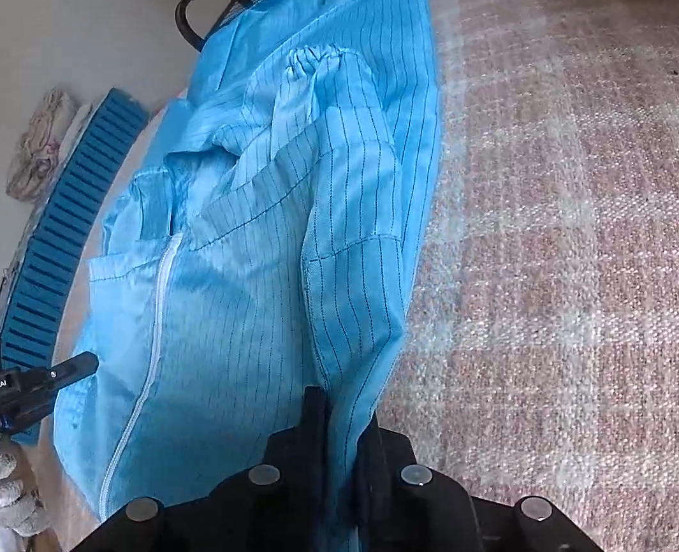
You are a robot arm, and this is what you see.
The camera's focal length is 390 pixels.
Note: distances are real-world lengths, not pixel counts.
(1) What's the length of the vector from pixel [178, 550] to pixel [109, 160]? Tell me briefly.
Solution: Around 212.7 cm, point to point.
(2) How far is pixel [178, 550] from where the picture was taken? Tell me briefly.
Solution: I'd estimate 5.9 cm.
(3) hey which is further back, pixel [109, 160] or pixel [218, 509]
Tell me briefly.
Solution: Pixel [109, 160] sits farther back.
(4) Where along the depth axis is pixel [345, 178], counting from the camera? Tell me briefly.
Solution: Close to 13.5 cm.
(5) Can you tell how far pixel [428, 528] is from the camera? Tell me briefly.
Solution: 6.0 cm from the camera.
